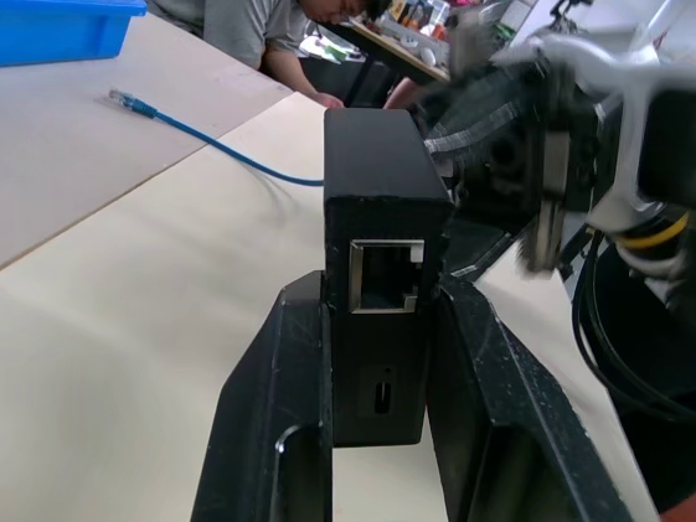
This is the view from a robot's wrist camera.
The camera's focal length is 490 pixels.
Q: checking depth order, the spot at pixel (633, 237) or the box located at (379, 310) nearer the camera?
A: the box located at (379, 310)
